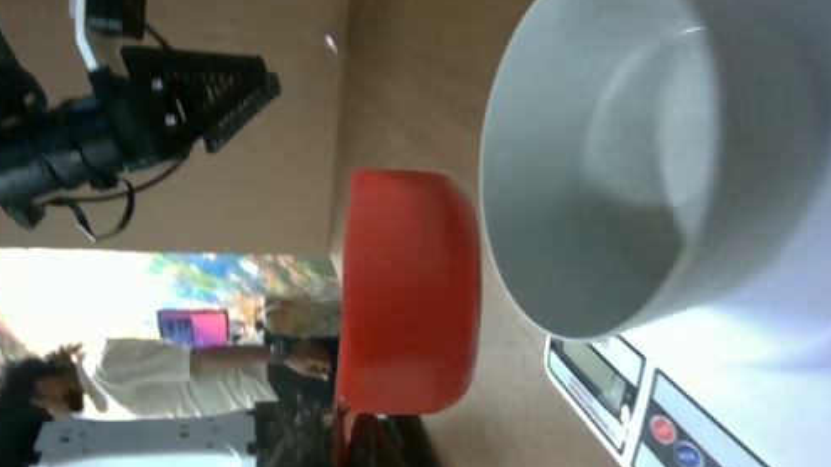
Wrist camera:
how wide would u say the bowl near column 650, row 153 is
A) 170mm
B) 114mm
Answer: B)
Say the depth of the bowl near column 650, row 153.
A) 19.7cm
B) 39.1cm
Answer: A)
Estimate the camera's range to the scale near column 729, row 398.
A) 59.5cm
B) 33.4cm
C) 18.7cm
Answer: C)
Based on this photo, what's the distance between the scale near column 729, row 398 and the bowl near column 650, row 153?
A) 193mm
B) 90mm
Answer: B)
